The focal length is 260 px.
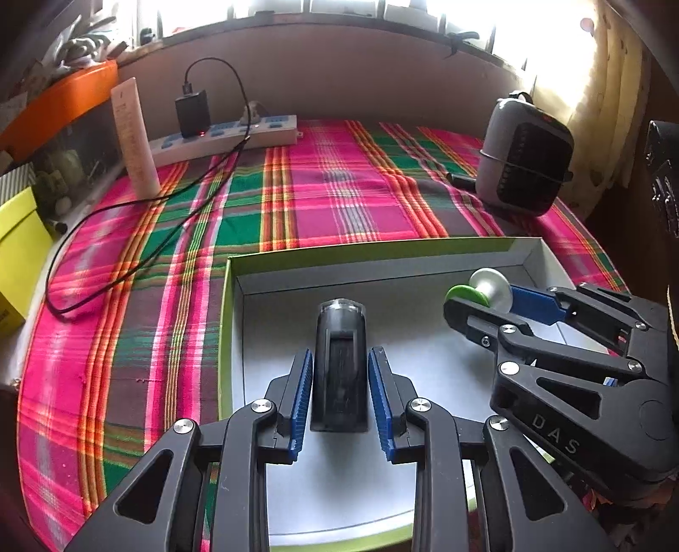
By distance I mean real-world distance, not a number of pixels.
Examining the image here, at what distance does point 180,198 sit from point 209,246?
0.10m

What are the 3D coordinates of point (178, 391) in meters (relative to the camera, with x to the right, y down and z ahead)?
(-0.091, 0.058, 0.120)

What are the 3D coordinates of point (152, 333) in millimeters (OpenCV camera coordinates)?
(-124, 29, 139)

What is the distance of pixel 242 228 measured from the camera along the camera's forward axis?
0.656 ft

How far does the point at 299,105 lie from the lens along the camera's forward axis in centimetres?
39.8

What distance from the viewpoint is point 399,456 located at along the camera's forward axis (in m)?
0.07

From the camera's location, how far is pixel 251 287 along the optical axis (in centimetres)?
15.5

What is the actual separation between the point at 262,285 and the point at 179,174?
0.783ft

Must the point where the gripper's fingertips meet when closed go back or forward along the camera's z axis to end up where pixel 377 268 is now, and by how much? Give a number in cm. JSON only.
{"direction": "forward", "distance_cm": 3.4}

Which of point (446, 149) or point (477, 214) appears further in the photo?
point (446, 149)

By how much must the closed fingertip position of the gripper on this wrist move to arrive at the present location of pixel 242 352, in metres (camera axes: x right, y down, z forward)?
(-0.054, 0.001, 0.006)

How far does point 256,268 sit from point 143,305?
98mm

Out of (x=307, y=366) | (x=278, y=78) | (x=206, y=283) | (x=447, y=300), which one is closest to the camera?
(x=307, y=366)

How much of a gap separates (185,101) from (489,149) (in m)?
0.38

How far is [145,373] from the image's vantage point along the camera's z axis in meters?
0.12

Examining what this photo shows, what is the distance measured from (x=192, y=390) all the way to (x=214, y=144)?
1.013 feet

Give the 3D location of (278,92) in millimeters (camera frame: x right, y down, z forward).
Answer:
(-111, -356, 371)

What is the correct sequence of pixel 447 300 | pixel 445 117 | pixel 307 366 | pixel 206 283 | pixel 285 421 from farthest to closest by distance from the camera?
1. pixel 445 117
2. pixel 206 283
3. pixel 447 300
4. pixel 307 366
5. pixel 285 421

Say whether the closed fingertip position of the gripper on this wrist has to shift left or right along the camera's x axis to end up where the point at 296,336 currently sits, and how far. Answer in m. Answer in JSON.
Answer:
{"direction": "left", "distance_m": 0.024}

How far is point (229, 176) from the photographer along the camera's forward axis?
0.25 m

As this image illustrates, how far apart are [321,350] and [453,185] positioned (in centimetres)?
26.4

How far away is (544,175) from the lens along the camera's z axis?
0.661ft

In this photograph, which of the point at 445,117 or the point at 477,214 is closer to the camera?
the point at 477,214

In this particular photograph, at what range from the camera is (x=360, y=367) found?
11.0cm

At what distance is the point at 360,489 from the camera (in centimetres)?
9.8

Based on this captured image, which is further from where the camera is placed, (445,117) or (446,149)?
(445,117)

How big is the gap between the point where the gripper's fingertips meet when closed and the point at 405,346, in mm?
42
